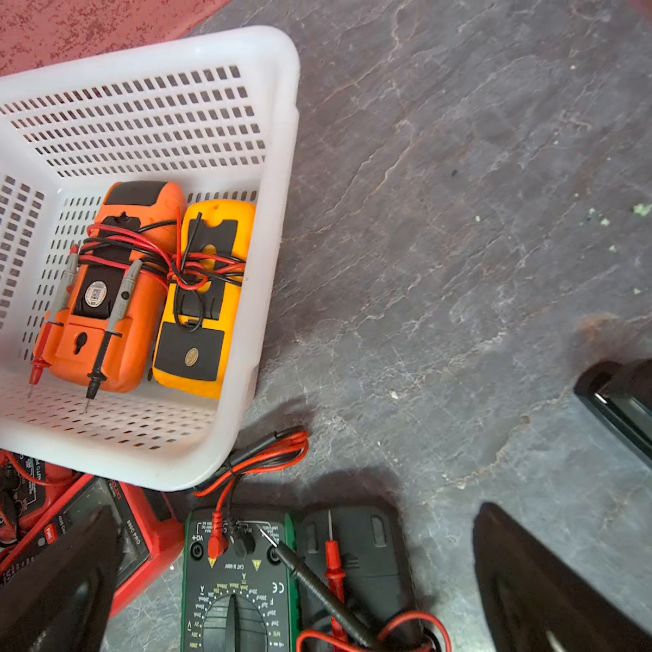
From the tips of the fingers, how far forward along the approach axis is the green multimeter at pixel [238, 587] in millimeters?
79 millimetres.
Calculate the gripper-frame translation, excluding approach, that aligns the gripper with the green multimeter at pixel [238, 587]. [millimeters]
Left by 35 millimetres, down by 166 millimetres.
